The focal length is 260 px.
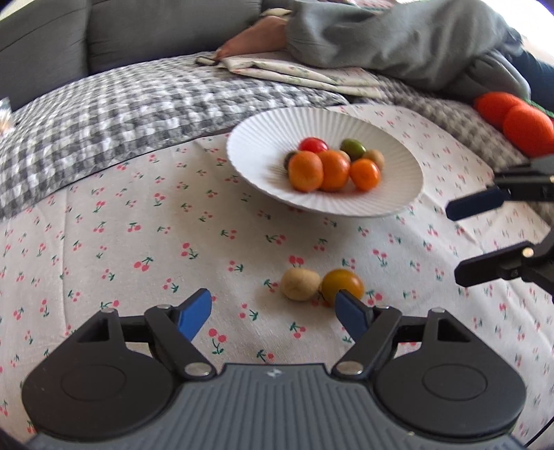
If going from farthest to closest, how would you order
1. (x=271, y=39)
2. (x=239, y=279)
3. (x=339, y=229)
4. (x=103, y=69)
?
(x=103, y=69), (x=271, y=39), (x=339, y=229), (x=239, y=279)

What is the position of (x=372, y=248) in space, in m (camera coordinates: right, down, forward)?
(0.091, 0.014, 0.226)

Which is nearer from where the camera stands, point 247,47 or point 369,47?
point 369,47

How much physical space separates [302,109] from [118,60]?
643 mm

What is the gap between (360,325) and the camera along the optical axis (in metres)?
0.099

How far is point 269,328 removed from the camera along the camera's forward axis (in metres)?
0.172

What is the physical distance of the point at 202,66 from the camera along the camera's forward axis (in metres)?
0.491

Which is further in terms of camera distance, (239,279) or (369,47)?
(369,47)

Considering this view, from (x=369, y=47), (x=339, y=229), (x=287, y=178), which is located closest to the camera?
(x=339, y=229)

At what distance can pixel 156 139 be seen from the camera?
302 mm

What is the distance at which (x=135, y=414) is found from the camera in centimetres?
4.0

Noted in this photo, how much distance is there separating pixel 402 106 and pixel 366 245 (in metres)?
0.414

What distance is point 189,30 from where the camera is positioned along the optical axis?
1.861 feet

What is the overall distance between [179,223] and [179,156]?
0.391 feet

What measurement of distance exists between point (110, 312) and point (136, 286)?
0.382ft

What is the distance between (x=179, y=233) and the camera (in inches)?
8.84

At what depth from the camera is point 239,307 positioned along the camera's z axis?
0.182 m

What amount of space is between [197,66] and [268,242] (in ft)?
1.635

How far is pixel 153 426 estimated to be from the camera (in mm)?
39

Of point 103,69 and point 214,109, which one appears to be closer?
point 214,109

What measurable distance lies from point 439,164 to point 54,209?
552 mm

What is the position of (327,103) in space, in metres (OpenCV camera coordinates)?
(0.091, -0.218, 0.391)

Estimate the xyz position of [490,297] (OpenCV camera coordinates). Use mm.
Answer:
(220, 66, 187)
